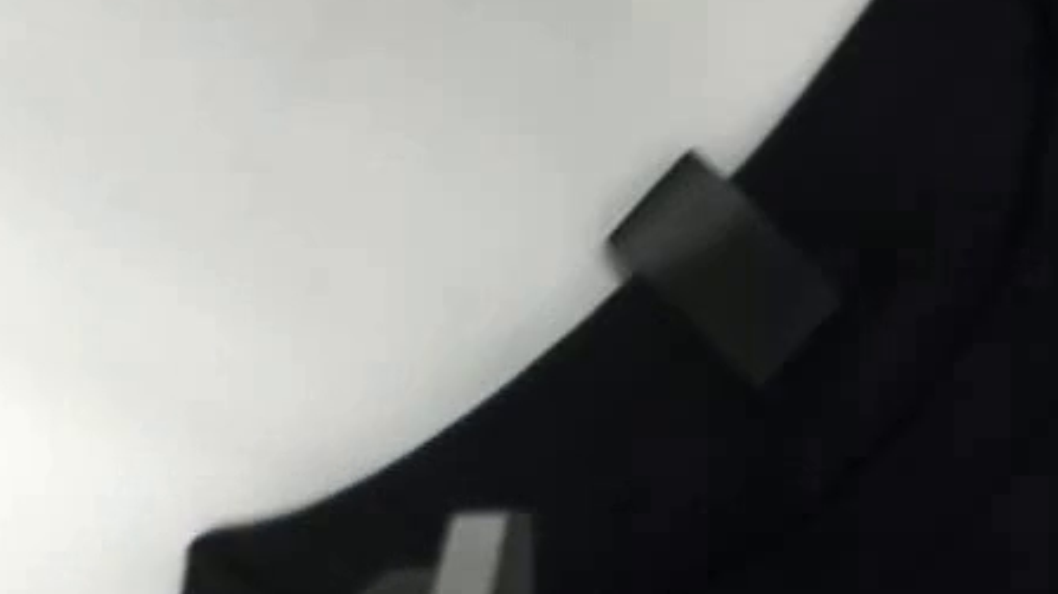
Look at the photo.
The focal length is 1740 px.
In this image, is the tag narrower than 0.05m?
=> Yes.
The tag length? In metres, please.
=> 0.040m.
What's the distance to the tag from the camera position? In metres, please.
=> 0.305m.
